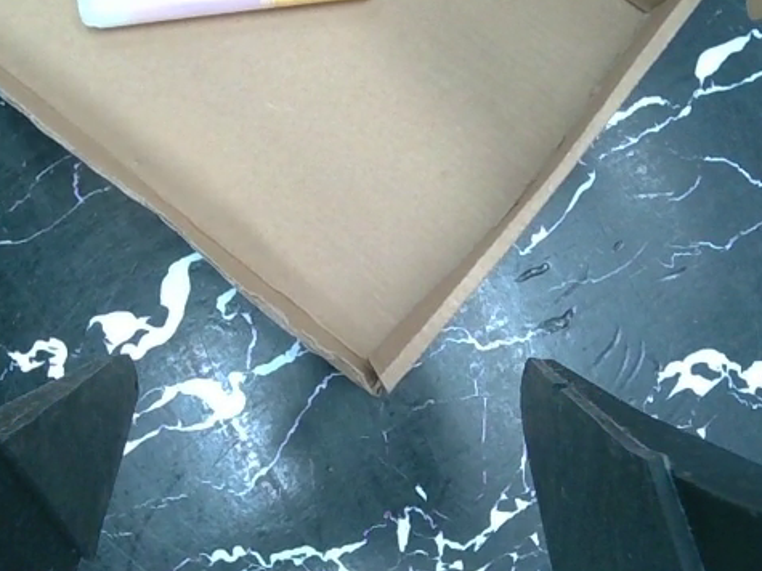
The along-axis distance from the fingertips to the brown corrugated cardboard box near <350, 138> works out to 14.2 centimeters.
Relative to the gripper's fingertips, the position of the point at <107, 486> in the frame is lower.
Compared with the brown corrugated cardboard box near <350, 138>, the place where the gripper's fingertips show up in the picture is lower.
